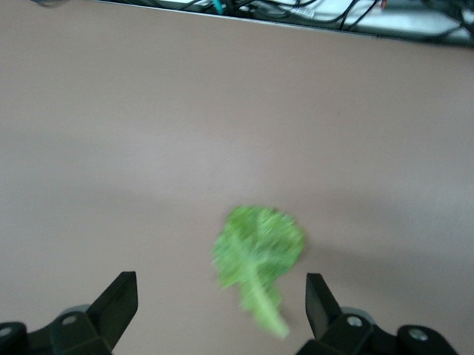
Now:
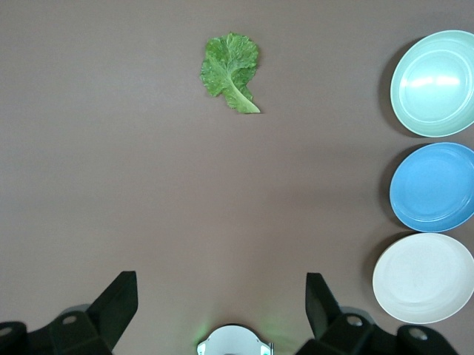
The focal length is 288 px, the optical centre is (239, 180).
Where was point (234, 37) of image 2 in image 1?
[272, 216]
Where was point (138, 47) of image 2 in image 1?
[139, 190]
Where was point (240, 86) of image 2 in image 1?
[265, 282]
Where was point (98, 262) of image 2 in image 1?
out of view
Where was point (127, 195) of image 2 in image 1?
out of view
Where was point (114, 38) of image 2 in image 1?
[111, 171]
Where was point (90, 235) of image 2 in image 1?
out of view
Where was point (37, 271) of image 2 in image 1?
out of view
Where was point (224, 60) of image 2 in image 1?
[250, 240]
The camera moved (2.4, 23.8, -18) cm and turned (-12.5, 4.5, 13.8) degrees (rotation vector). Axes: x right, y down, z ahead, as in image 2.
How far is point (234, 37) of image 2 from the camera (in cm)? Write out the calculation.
In image 1: (272, 216)
Lens distortion: small
Without the rotation = (272, 216) rotated by (12.5, -4.5, -13.8) degrees = (249, 147)
Shift in y = 147 − 37 = 110 px
Pixels from centre = 147 − 180 = -33 px
Depth = (focal length × move down − pixels from centre × move ahead) ÷ shift = (288 × 23.8 − (-33) × (-18)) ÷ 110 = (6854.4 − 594) ÷ 110 = 6260.4 ÷ 110 = 56.9 cm
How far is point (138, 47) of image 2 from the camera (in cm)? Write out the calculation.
In image 1: (139, 190)
Lens distortion: small
Without the rotation = (139, 190) rotated by (12.5, -4.5, -13.8) degrees = (110, 154)
Shift in y = 154 − 47 = 107 px
Pixels from centre = 154 − 180 = -26 px
Depth = (focal length × move down − pixels from centre × move ahead) ÷ shift = (288 × 23.8 − (-26) × (-18)) ÷ 107 = (6854.4 − 468) ÷ 107 = 6386.4 ÷ 107 = 59.7 cm
